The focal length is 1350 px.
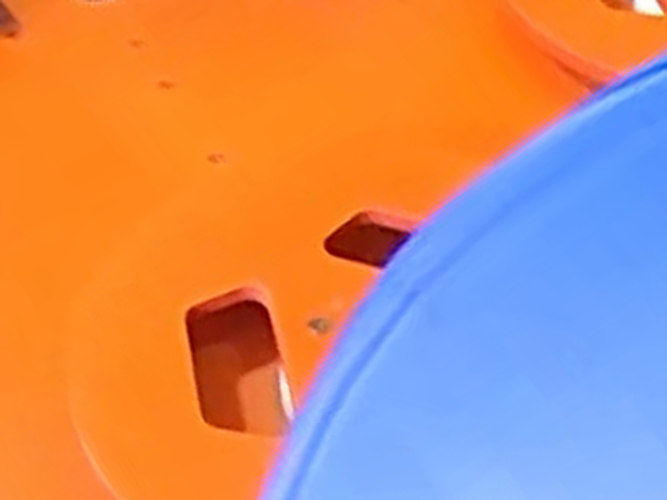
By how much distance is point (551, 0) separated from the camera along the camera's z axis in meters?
1.045

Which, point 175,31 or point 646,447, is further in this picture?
point 175,31

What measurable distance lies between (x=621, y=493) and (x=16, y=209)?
55.4 cm

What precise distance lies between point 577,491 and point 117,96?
60.6 cm

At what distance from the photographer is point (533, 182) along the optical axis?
0.315m

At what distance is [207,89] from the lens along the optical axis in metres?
0.951

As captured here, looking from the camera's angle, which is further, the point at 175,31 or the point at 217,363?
the point at 175,31

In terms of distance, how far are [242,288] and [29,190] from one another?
241 mm

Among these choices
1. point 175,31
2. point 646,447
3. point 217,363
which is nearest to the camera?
point 646,447

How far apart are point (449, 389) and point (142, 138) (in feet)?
1.895

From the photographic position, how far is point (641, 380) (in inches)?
12.00

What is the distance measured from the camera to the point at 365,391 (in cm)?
32.3

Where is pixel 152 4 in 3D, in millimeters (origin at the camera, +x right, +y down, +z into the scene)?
(-125, -169, 930)

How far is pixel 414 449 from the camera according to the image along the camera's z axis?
321 mm

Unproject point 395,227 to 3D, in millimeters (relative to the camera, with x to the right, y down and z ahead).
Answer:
(31, -12, 683)

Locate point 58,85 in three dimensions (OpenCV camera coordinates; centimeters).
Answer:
(-17.4, -10.4, 84.8)

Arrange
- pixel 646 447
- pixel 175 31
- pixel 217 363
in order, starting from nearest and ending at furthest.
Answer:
pixel 646 447, pixel 217 363, pixel 175 31

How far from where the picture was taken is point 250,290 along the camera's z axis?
62.5 centimetres

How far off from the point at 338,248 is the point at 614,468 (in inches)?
13.79

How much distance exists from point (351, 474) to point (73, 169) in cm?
55.4

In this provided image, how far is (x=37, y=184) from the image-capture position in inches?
32.09

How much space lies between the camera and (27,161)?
32.27 inches
